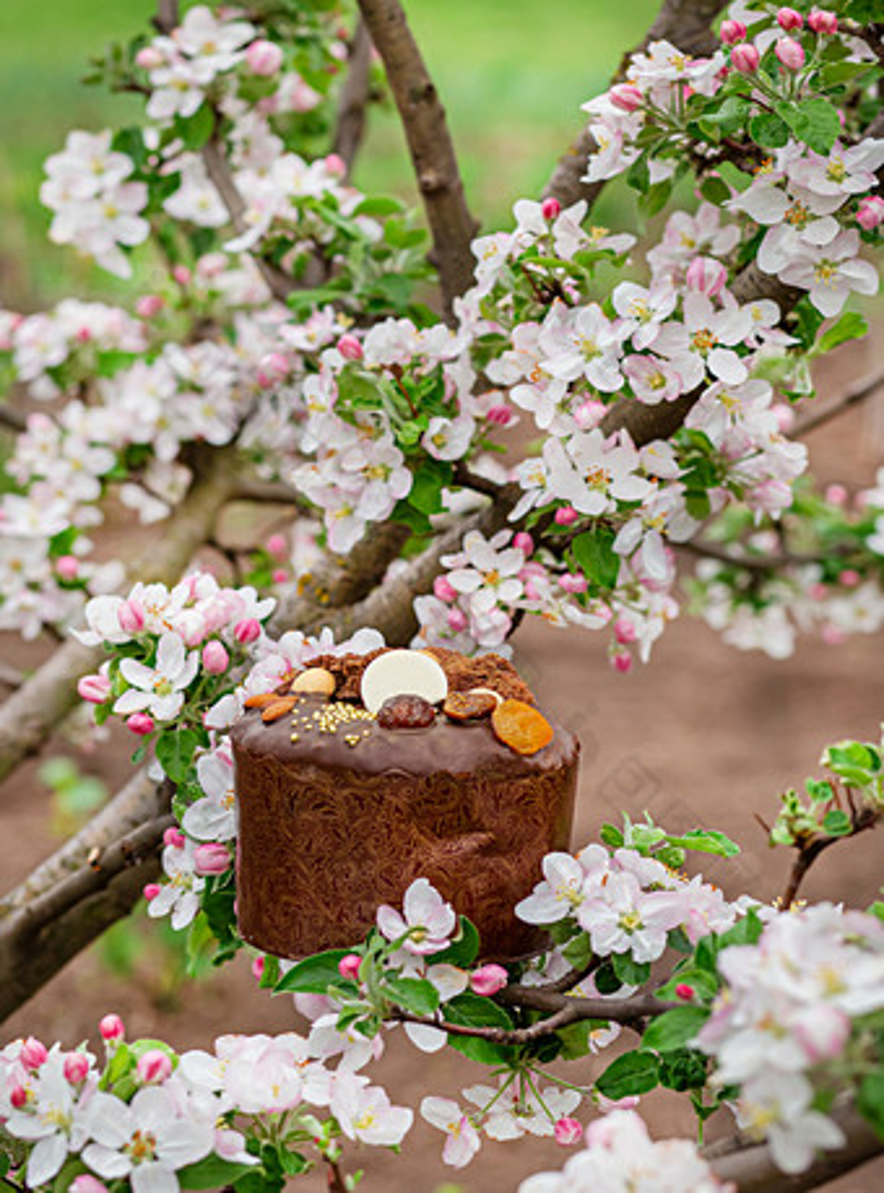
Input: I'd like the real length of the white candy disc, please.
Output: 1.3 in
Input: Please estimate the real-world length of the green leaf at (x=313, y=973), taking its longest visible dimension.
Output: 1.3 in
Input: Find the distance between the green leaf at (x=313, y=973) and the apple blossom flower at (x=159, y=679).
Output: 6.4 in
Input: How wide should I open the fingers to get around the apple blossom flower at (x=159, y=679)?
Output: 1.5 in
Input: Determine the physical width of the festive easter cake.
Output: 5.4 in
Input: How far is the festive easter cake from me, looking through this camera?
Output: 34.6 in
